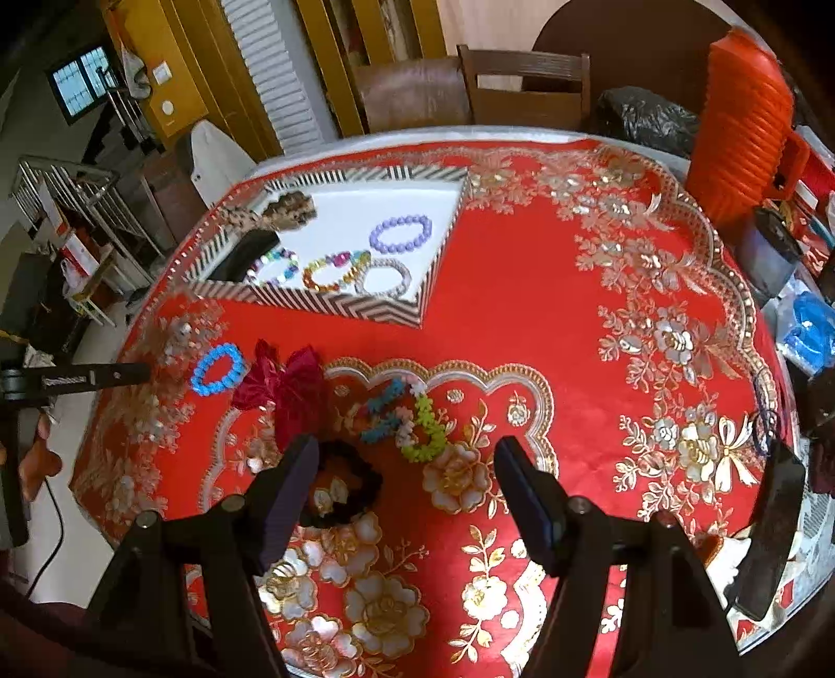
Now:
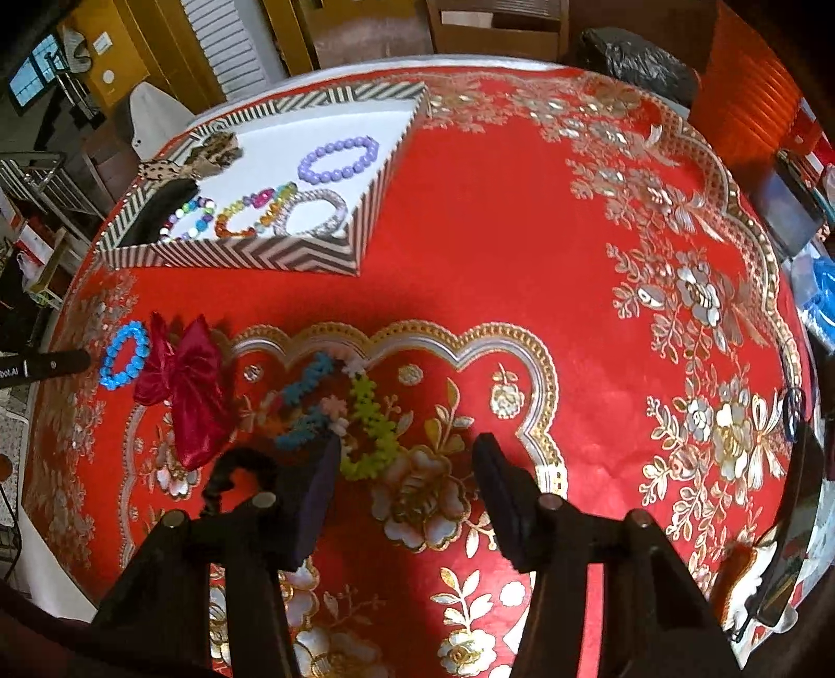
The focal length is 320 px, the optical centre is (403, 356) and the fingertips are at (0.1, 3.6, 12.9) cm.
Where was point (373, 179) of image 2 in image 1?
[434, 259]
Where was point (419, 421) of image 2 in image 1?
[460, 425]
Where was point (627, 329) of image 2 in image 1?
[608, 368]
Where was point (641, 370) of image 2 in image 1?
[616, 396]
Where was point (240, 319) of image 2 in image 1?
[329, 351]
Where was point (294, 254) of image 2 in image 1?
[376, 309]
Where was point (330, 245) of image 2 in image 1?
[405, 306]
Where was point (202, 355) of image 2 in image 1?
[309, 375]
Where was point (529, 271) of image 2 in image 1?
[539, 328]
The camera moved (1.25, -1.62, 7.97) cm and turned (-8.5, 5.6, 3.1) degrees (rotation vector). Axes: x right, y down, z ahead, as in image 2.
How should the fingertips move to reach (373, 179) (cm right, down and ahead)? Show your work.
Same point in image 1: (434, 259)
Lens distortion: too large to triangulate
Depth by eye ≈ 16.3 cm
Right of the camera ≈ -1.7 cm
Down from the camera ≈ -10.2 cm
Offset = (right, down, depth) − fingertips = (-1.7, -10.2, 16.3) − (0.1, 3.6, 12.9) = (-1.8, -13.8, 3.4) cm
Between the fingers? no
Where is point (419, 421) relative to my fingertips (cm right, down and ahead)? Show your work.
Same point in image 1: (460, 425)
Lens distortion: small
With the camera's turn undone = (460, 425) rotated by (8.5, -5.6, -3.1) degrees = (430, 374)
Disparity in y = 374 − 421 = -47 px
Pixels from centre = 374 − 356 = 18 px
Depth = (focal length × move down − pixels from centre × move ahead) ÷ disparity = (320 × (-1.62) − 18 × 7.97) ÷ (-47) = (-518.4 − 143.46) ÷ (-47) = -661.86 ÷ (-47) = 14.1 cm
Right of the camera = (x − centre x) × depth ÷ focal length = (419 − 403) × 14.1 ÷ 320 = 0.7 cm
Down from the camera = (y − centre y) × depth ÷ focal length = (421 − 356) × 14.1 ÷ 320 = 2.9 cm
Offset = (right, down, depth) − fingertips = (0.7, 2.9, 14.1) − (0.1, 3.6, 12.9) = (0.6, -0.7, 1.2) cm
Between the fingers? maybe
